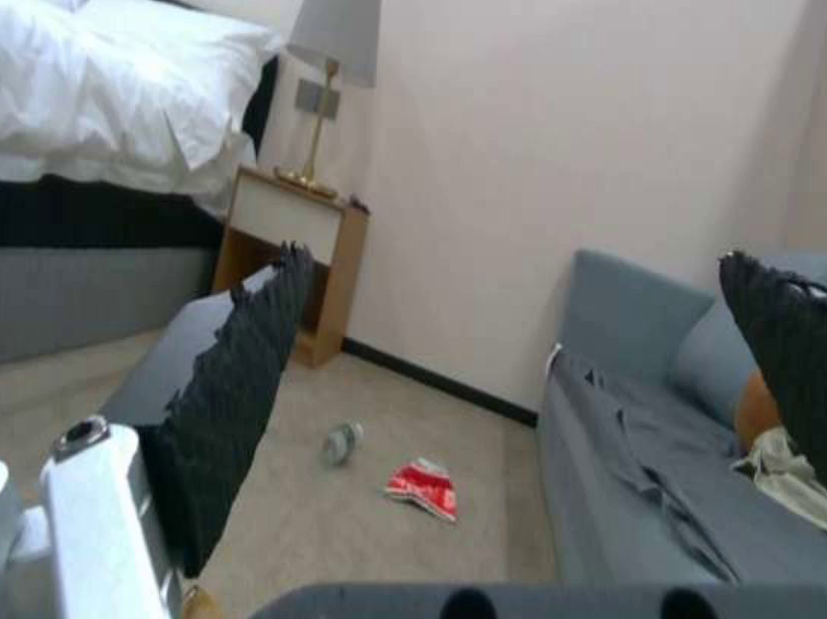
Lengthwise, the red-and-white packet @ x=424, y=484 comes in at around 15 centimetres.
The real-world distance between the red-and-white packet @ x=424, y=484 and the bottle @ x=343, y=437 is approximately 21 centimetres.
